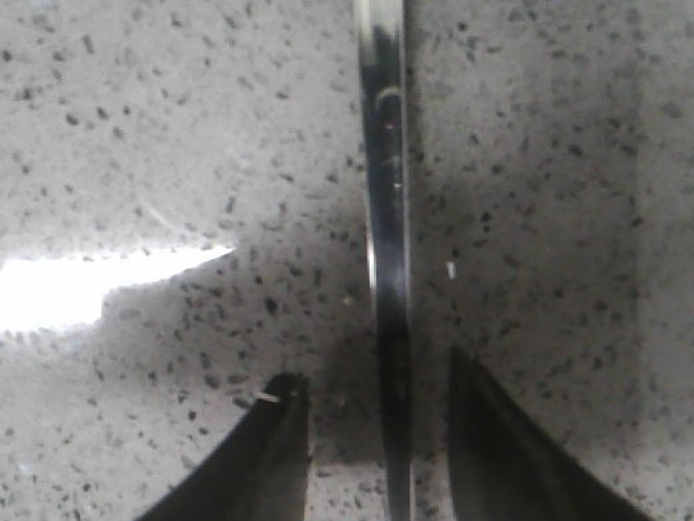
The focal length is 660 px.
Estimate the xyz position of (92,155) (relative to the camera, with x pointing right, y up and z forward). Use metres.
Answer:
(-0.045, 0.019, 0.119)

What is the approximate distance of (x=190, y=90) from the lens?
11.7cm

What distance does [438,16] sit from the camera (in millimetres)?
114

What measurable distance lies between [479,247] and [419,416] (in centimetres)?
3.6

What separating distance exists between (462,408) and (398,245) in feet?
0.111

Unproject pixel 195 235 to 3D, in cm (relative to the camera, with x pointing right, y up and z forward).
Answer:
(-2.8, 0.5, 12.3)

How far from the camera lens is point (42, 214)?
12.2cm

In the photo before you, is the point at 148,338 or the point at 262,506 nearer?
the point at 262,506

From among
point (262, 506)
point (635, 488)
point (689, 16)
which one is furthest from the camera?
point (635, 488)

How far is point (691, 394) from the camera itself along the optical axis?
5.18 inches

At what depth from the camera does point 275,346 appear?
12.9 centimetres

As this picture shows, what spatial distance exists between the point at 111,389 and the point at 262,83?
0.214ft

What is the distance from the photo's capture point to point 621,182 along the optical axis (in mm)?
121

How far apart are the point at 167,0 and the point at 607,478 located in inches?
4.92

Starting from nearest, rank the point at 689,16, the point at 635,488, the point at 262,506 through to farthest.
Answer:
the point at 262,506 < the point at 689,16 < the point at 635,488

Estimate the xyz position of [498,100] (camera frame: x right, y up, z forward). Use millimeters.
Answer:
(27, 29, 117)

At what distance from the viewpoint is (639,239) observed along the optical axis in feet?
0.406

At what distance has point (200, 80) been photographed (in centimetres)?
11.6

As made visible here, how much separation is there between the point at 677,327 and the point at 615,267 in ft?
0.059

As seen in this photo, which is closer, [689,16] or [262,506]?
[262,506]

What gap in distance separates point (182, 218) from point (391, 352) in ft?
0.154

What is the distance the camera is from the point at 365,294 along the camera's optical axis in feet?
0.414

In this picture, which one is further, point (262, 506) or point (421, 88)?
point (421, 88)
